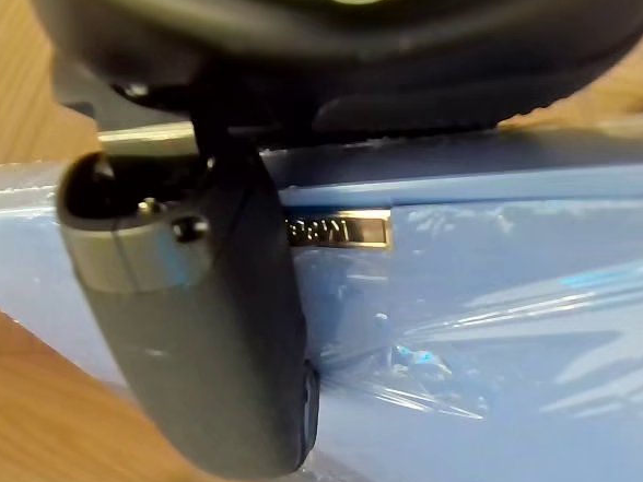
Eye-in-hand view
The estimated depth of the point at <152, 78> from the camera is 51 millimeters.
The 3D distance between the point at <419, 338> and the point at <358, 237> comes to 35 millimeters.
The point at <365, 198> appears at a camera distance of 68 millimeters.
The point at <303, 398> has a depth from the camera of 88 millimeters.
